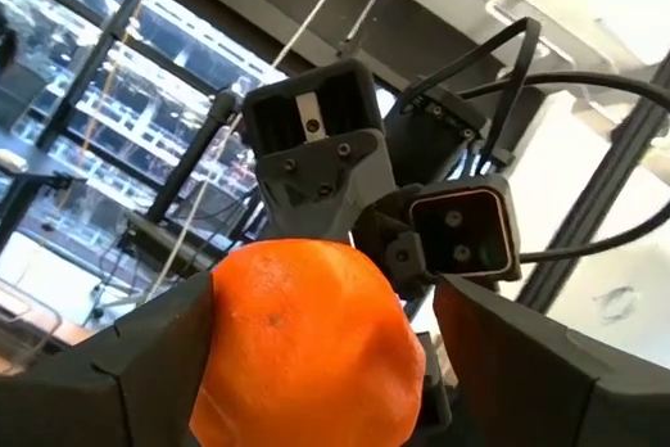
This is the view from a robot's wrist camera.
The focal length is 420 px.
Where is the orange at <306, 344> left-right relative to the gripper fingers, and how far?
Left by 0.2 inches.
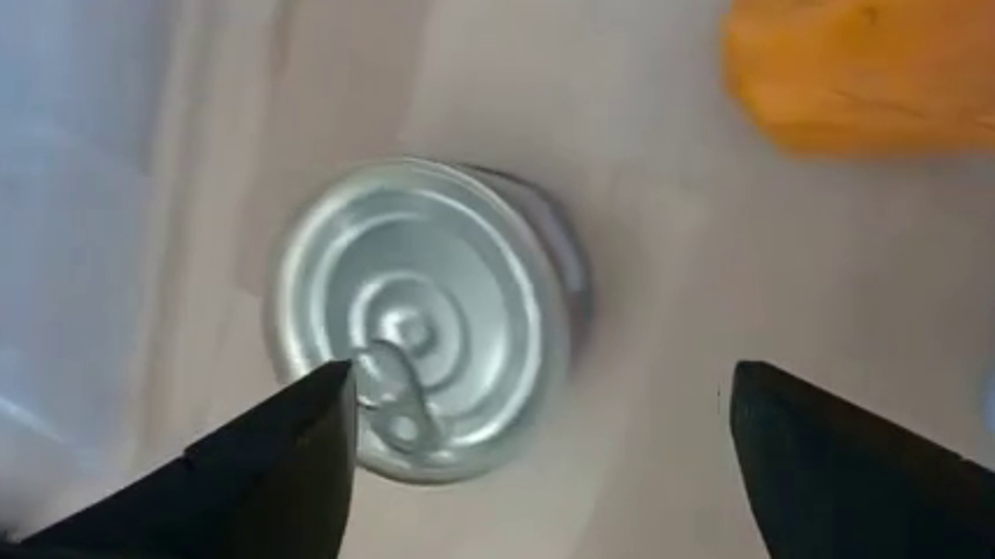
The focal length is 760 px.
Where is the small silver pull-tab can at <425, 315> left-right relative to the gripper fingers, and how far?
Left by 0.8 inches.
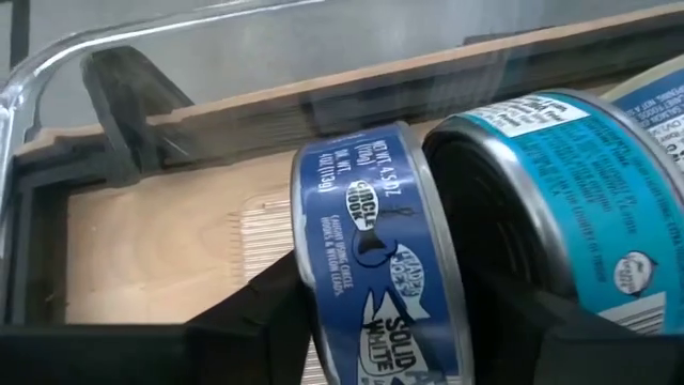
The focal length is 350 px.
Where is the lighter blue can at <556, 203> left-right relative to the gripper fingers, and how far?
Right by 1.5 inches.
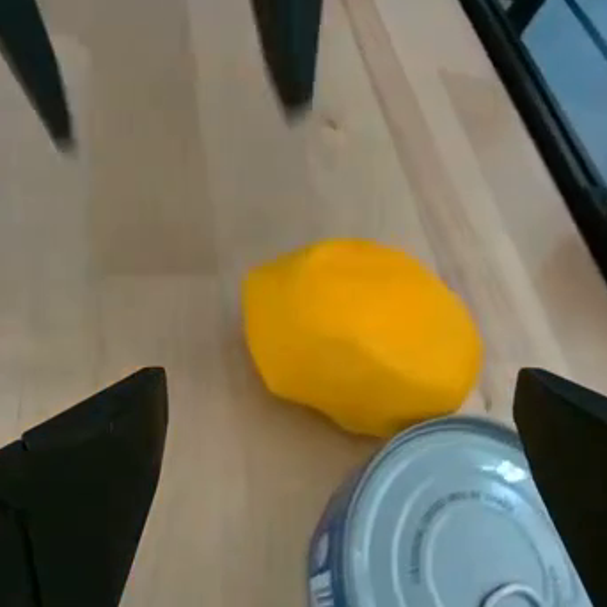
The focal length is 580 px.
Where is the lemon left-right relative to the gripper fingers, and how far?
Right by 0.6 inches.
